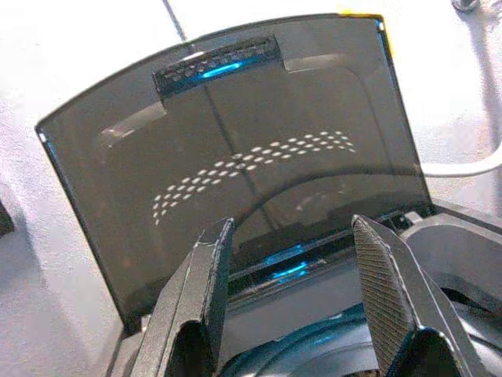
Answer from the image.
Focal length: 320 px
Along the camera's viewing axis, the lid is 371 millimetres out.
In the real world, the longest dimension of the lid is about 408 millimetres.
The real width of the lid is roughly 264 millimetres.
